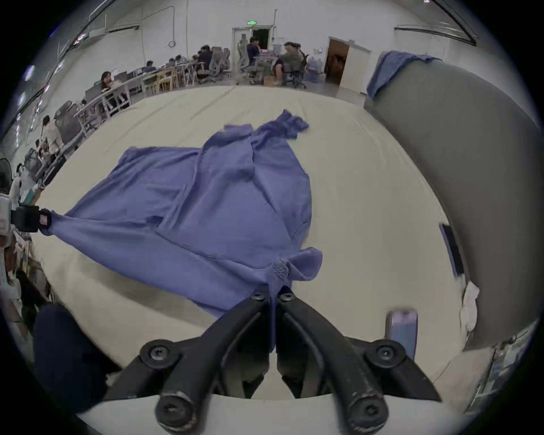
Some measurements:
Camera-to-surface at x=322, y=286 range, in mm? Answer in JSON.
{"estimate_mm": 204}
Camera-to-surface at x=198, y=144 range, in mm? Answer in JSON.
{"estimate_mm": 381}
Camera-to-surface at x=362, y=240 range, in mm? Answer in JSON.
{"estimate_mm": 252}
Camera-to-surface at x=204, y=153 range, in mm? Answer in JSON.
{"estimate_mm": 343}
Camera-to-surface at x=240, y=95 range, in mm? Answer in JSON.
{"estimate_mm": 706}
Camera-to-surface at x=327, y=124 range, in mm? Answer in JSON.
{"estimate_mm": 532}
